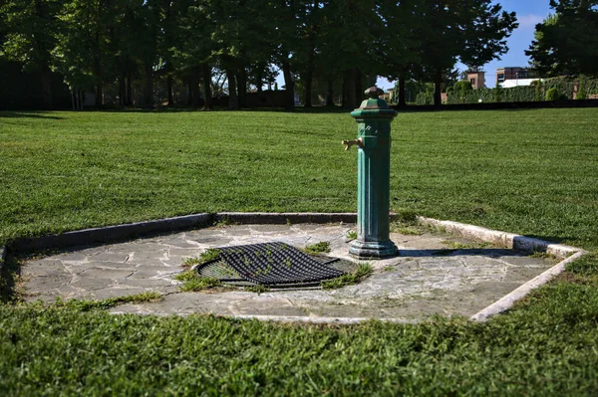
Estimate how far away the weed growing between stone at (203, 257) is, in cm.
566.4
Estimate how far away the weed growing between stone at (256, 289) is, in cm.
468.0
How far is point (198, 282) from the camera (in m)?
4.859
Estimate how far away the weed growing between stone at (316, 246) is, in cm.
608.2
